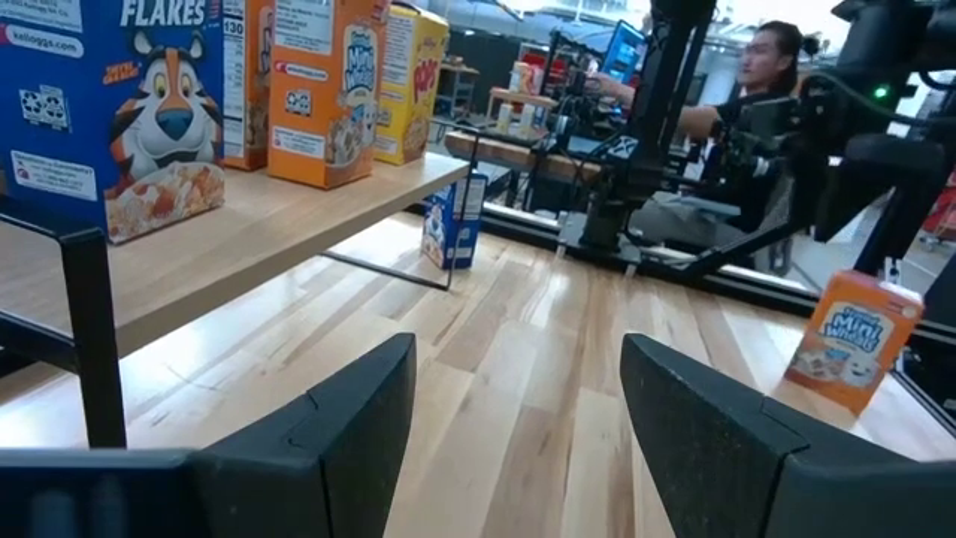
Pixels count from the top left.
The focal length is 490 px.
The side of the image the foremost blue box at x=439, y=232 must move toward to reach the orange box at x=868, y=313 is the right.
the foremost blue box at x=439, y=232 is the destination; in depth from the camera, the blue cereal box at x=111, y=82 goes farther
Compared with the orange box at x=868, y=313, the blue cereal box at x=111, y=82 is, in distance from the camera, closer.
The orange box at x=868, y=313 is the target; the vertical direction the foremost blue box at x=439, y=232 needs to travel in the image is down.
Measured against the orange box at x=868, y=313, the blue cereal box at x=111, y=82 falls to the left in the image.
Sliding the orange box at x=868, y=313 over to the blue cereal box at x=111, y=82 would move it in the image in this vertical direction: up.
